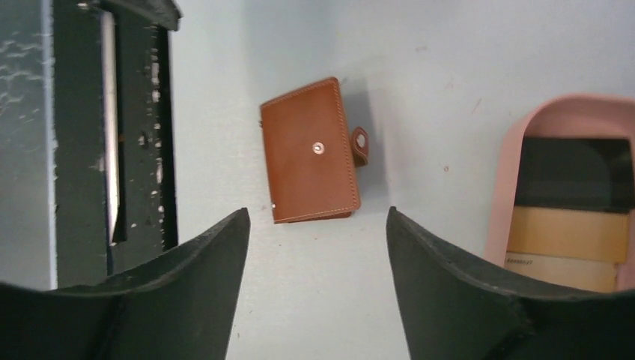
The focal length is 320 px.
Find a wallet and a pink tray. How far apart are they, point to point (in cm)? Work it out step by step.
Wallet: pixel (314, 155), depth ≈ 25.5 cm
Pink tray: pixel (578, 115), depth ≈ 23.9 cm
Offset across the image ≈ 20.0 cm
Depth offset = 25.5 - 23.9 = 1.6 cm
Straight-line distance = √(offset across the image² + depth offset²) = √(20.0² + 1.6²) = 20.1 cm
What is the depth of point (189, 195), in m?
0.307
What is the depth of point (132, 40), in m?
0.323
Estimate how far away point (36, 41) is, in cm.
33.8
